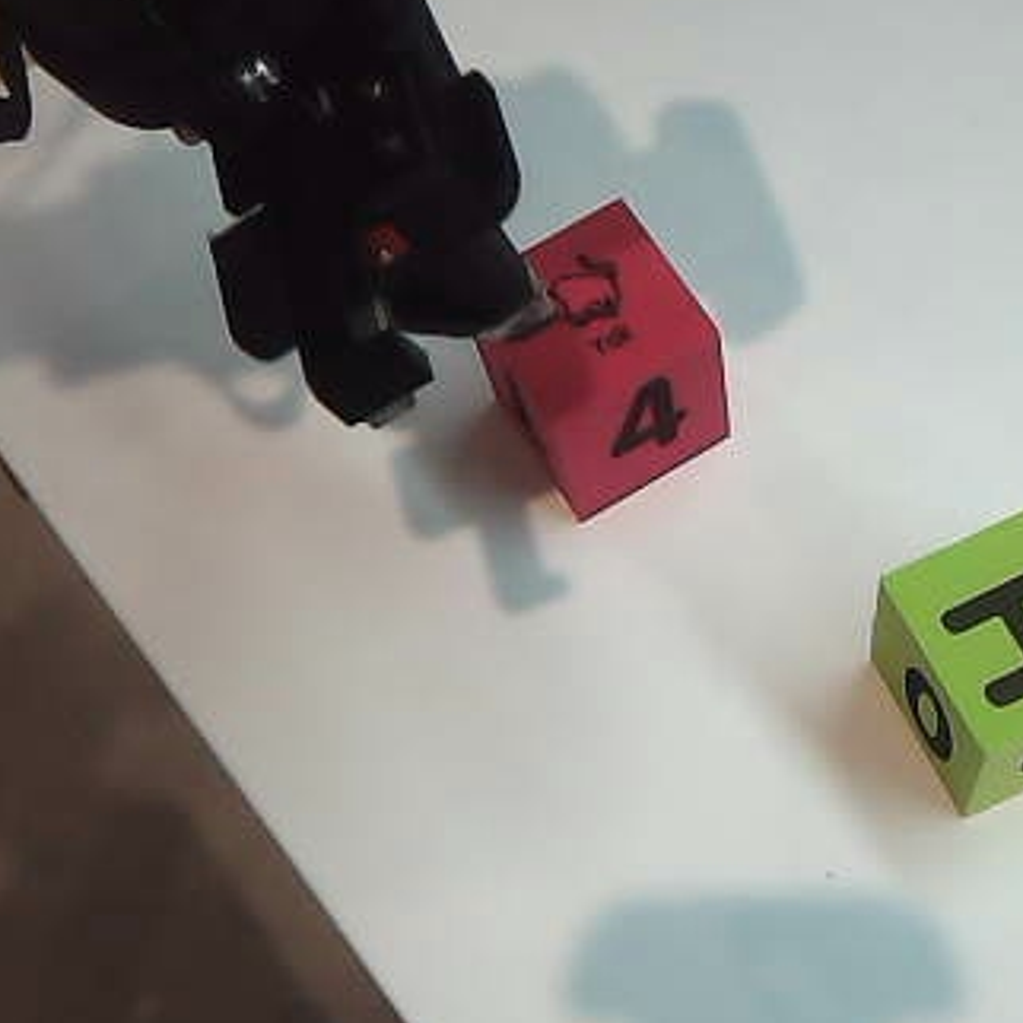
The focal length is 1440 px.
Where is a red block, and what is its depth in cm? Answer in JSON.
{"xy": [617, 386], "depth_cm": 35.8}
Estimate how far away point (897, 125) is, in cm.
43.8
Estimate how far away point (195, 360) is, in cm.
43.4
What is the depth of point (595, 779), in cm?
37.6
